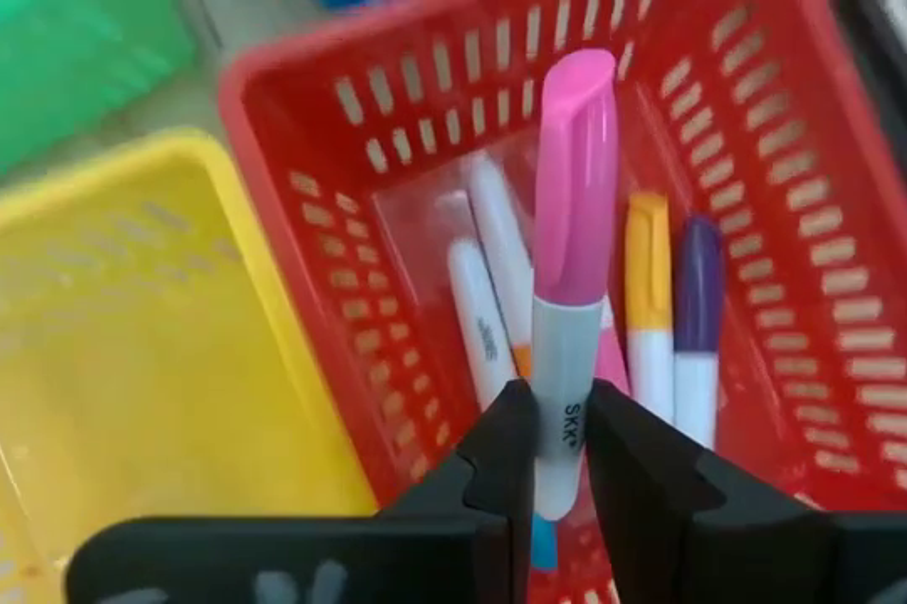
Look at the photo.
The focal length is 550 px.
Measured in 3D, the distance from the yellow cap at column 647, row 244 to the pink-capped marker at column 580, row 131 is 76 millimeters.
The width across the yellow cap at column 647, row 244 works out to 12 millimeters.
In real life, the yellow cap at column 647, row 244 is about 37 millimeters long.
